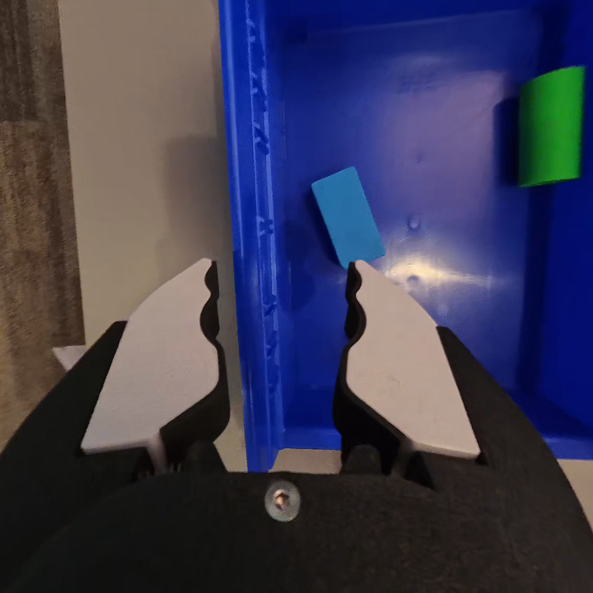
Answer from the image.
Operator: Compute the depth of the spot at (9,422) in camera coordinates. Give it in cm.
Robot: 117.1 centimeters, roughly.
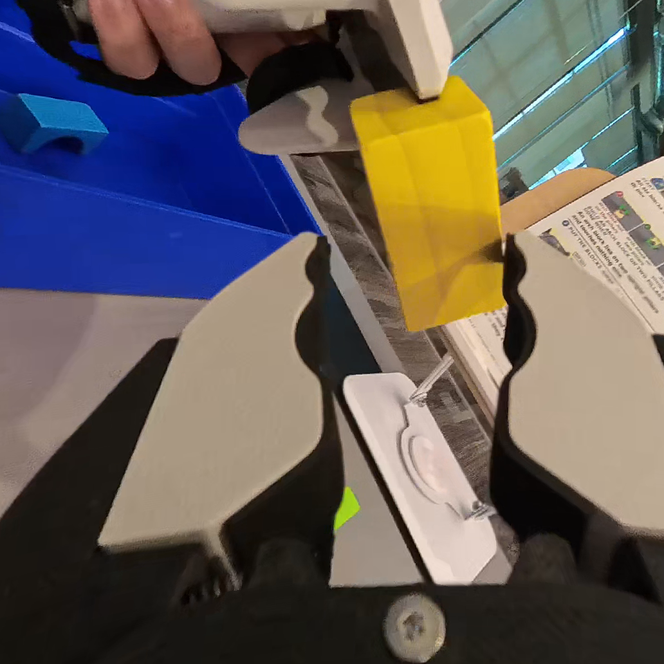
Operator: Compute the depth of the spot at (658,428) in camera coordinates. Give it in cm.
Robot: 7.1 centimeters, roughly.
